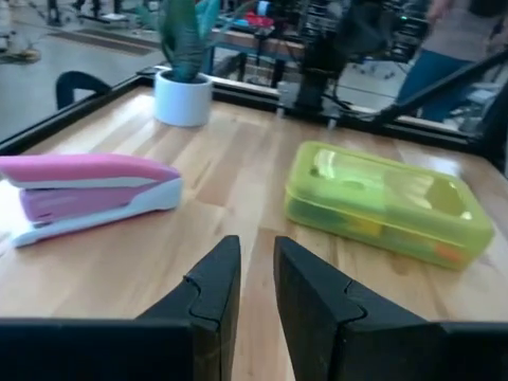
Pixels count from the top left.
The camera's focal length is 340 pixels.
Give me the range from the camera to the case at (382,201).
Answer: It's 35.8cm away.
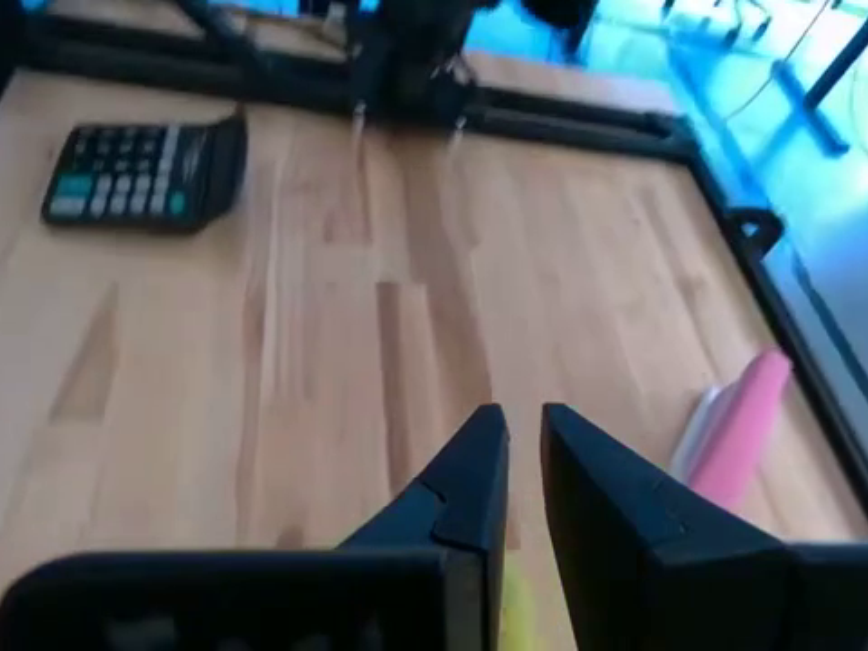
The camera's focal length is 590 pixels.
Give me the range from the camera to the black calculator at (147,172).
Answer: It's 47.1cm away.
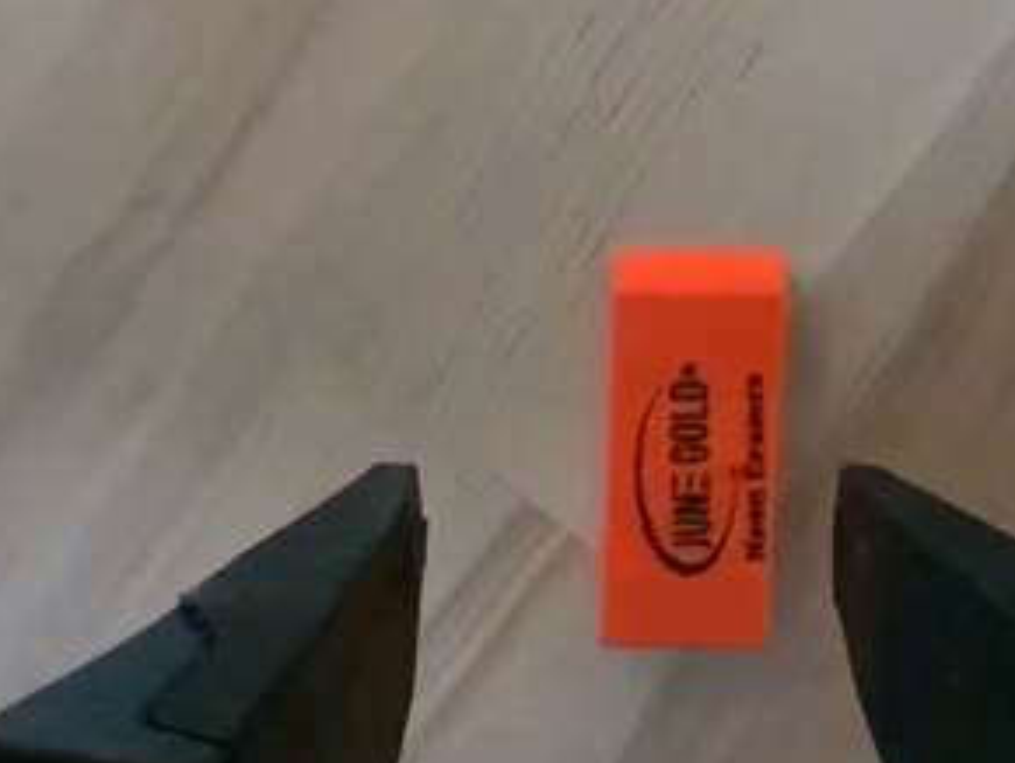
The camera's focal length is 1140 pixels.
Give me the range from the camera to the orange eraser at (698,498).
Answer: It's 12.6cm away.
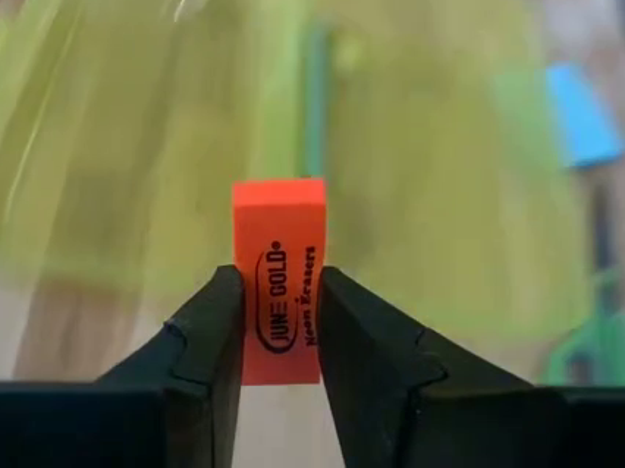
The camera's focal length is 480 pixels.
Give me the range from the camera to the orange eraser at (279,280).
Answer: It's 10.0cm away.
